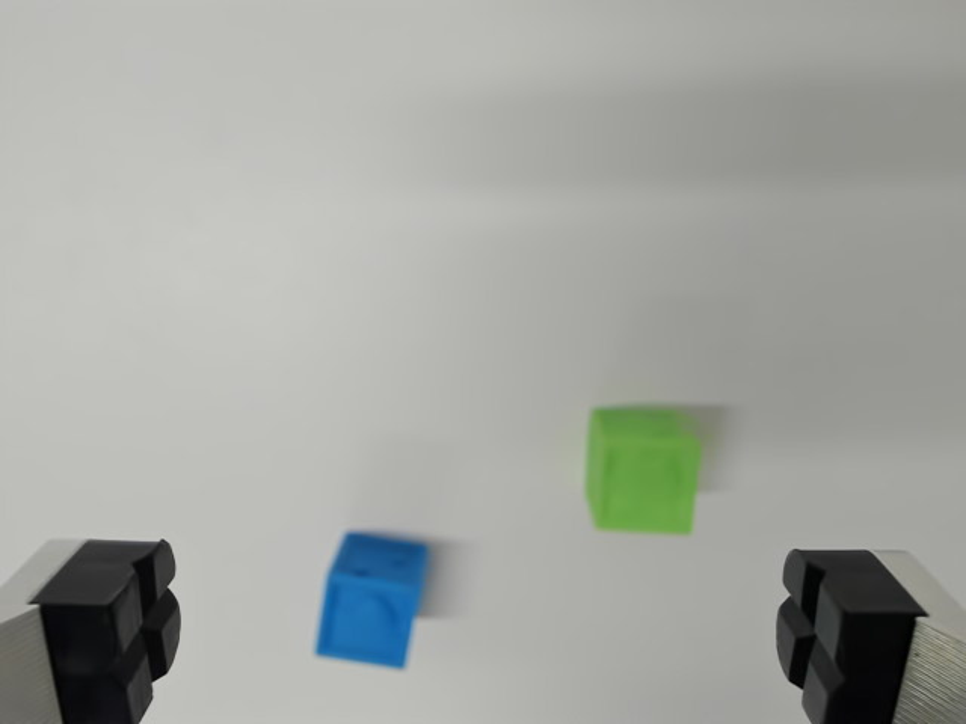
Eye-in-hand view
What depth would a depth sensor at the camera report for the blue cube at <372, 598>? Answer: 45.0 cm
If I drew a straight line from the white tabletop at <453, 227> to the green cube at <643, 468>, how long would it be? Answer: 17.4 cm
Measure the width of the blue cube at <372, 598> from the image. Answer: 5.5 cm
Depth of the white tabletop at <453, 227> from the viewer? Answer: 43.8 cm
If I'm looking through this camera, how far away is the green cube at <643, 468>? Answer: 42.5 cm
